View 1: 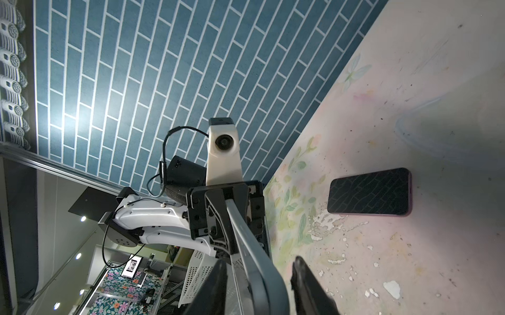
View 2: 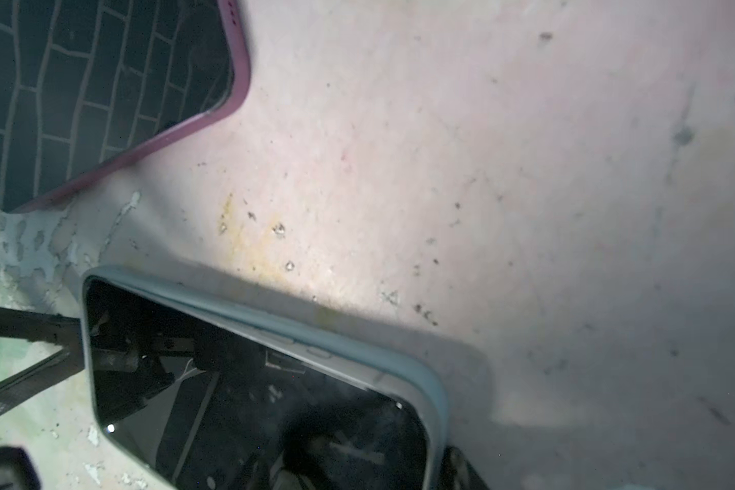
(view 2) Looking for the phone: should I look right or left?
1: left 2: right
1

